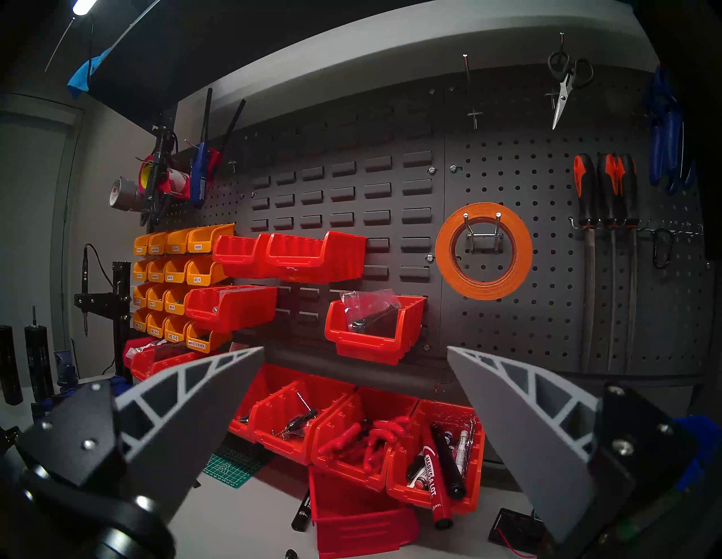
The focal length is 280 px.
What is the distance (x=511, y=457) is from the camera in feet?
0.220

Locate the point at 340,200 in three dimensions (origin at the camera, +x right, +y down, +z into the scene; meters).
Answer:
(-0.031, -0.151, 0.537)

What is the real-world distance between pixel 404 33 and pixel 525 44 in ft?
0.951

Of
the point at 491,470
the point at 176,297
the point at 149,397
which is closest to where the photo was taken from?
the point at 149,397

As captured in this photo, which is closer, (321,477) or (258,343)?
(321,477)

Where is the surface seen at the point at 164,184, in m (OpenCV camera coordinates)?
(-0.471, -0.228, 0.620)

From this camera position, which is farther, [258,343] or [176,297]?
[176,297]

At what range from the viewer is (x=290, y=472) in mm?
454

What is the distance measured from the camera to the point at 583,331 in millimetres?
357

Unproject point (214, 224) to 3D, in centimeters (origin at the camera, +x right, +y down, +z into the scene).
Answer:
(-37.7, -14.1, 70.4)

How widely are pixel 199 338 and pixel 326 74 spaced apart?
75.9cm

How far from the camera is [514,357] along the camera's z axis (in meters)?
0.403

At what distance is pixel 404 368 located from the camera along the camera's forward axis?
1.602 ft

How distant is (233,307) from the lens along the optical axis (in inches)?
19.13

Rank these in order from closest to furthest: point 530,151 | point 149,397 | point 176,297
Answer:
point 149,397
point 530,151
point 176,297

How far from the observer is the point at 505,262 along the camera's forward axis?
0.411 metres

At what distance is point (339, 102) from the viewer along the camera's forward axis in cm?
54.1

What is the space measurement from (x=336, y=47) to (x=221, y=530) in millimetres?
1057

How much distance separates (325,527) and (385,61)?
0.894 meters

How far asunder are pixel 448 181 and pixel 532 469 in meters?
0.457

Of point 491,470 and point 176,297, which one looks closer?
point 491,470

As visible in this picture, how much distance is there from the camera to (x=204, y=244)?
598 mm

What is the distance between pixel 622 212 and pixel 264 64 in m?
1.009
